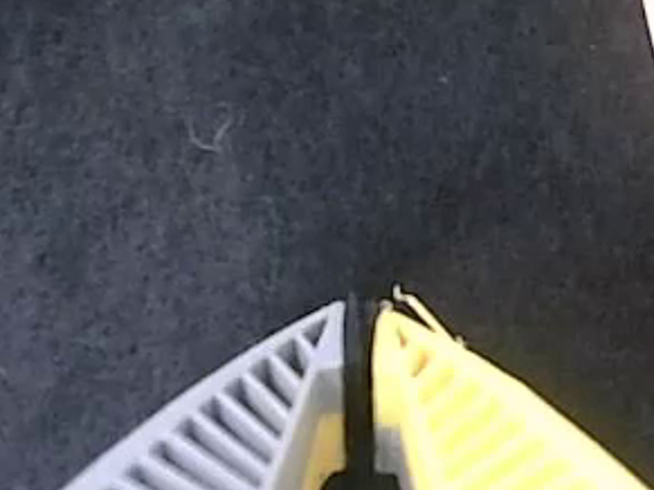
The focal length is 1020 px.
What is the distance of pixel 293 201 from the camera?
136 mm

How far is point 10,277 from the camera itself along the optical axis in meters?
0.141

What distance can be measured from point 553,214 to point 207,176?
46 millimetres

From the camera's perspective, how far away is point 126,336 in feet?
0.453

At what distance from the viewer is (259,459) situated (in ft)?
0.342

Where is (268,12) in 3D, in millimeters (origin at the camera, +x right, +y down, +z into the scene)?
(-8, -31, 138)

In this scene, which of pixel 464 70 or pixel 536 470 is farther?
pixel 464 70

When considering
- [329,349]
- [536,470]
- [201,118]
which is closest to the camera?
[536,470]

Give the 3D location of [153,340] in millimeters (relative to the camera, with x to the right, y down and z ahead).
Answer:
(-23, 12, 138)

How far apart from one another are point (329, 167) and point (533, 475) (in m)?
0.054

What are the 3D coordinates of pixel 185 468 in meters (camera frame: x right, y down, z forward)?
(-0.013, 0.021, 0.101)

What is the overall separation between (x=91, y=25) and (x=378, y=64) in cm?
4.0

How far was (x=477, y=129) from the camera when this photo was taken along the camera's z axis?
132 millimetres

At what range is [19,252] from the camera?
0.142m

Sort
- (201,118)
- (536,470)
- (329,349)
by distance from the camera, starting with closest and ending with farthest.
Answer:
1. (536,470)
2. (329,349)
3. (201,118)

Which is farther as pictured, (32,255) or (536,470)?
(32,255)

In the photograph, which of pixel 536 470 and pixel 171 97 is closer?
pixel 536 470

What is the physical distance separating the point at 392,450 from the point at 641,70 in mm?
58

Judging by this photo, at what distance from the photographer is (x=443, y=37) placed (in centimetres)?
13.4

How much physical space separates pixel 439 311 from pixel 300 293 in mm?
18

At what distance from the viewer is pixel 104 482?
0.316 ft

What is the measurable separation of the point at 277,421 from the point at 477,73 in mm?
54

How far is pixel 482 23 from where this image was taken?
0.133 metres
